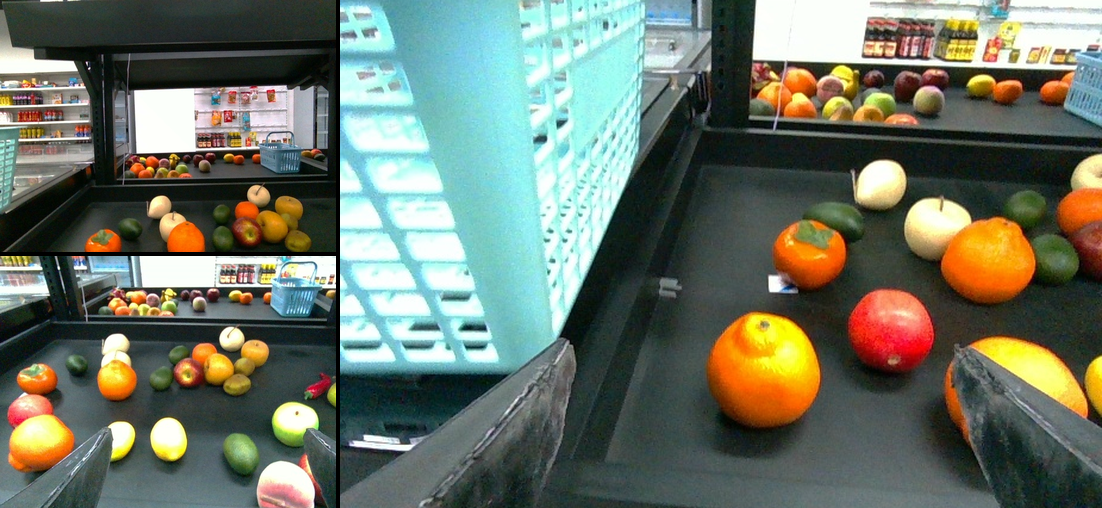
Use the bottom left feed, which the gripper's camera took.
**Question:** Set the gripper width for the lemon near (169, 439): how wide is it, in millimeters? Leave out the unit.
**Answer:** 69

